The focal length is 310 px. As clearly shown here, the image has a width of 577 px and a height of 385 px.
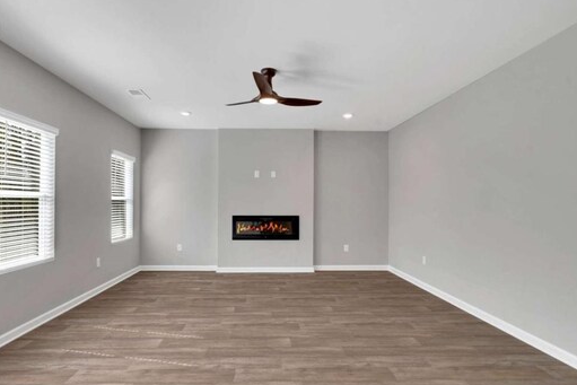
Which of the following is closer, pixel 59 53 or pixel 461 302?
pixel 59 53

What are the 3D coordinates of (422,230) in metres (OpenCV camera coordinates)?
(2.02, 0.59, 4.84)

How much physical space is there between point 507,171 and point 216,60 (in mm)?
3071

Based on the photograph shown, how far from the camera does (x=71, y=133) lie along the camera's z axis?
356cm

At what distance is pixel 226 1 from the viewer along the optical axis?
2094 millimetres

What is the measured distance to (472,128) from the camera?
12.3 ft

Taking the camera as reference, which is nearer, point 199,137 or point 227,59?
point 227,59

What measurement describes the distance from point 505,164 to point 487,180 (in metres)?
0.29

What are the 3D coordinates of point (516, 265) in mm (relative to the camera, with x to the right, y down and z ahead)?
(2165, 708, 3087)

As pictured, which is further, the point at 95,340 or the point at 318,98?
the point at 318,98

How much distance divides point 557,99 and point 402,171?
2.85 metres

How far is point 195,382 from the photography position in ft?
6.94

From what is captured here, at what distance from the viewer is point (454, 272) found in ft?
13.2

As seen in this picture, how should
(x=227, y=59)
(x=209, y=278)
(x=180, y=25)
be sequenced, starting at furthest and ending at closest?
(x=209, y=278) → (x=227, y=59) → (x=180, y=25)

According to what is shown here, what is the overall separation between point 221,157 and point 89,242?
8.40ft

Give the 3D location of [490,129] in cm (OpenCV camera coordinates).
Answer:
(214, -67, 346)

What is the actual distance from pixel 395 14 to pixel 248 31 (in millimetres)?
1095

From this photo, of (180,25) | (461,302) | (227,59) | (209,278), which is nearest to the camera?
(180,25)

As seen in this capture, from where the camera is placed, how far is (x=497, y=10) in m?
2.32

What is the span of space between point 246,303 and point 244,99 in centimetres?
265

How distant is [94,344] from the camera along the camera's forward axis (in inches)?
103

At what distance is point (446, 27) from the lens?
2.51 m

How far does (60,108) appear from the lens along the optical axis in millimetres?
3338
